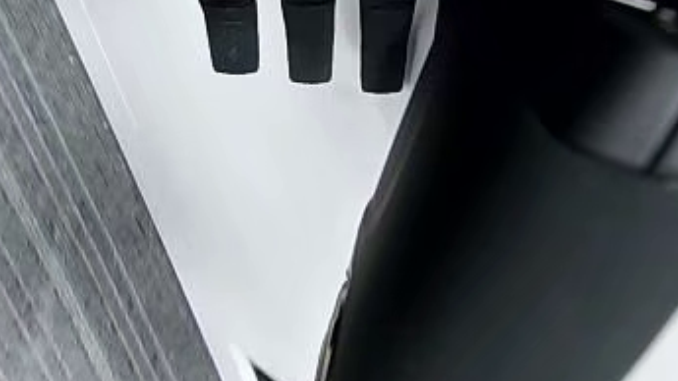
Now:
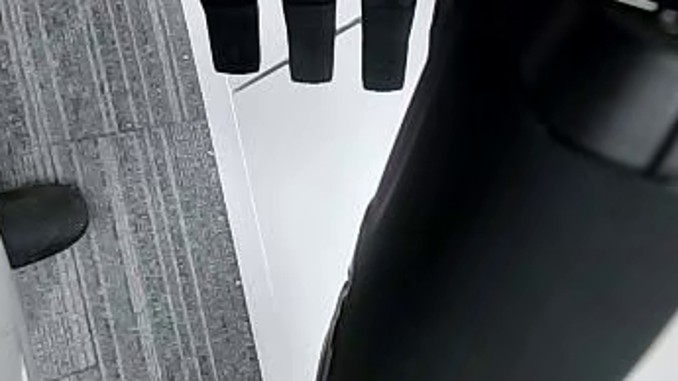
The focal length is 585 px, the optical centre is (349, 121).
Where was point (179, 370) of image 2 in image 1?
[57, 216]
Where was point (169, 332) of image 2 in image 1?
[37, 182]
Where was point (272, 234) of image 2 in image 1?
[119, 59]
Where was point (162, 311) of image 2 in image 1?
[23, 161]
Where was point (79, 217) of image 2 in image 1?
out of view
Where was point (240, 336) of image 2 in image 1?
[120, 179]
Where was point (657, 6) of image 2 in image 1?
on the gripper
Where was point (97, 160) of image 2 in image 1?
out of view
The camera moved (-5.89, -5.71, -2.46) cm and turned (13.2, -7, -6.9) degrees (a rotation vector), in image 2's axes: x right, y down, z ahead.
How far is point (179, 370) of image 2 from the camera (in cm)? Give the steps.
Match in image 1: (57, 216)
Lens distortion: small
With the camera's turn undone = (57, 216) rotated by (-13.2, 7, 6.9) degrees = (111, 320)
Shift in x = 111 − 179 = -68 px
Pixels from centre = 111 − 349 = -238 px
Depth = (focal length × move right − pixels from centre × move ahead) ÷ shift = (585 × (-5.89) − (-238) × (-2.46)) ÷ (-68) = (-3445.65 − 585.48) ÷ (-68) = -4031.13 ÷ (-68) = 59.3 cm
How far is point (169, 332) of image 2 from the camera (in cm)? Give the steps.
Match in image 1: (37, 182)
Lens distortion: small
With the camera's turn undone = (37, 182) rotated by (-13.2, 7, 6.9) degrees = (100, 282)
Shift in x = 100 − 169 = -69 px
Pixels from centre = 100 − 349 = -249 px
Depth = (focal length × move right − pixels from centre × move ahead) ÷ shift = (585 × (-5.89) − (-249) × (-2.46)) ÷ (-69) = (-3445.65 − 612.54) ÷ (-69) = -4058.19 ÷ (-69) = 58.8 cm
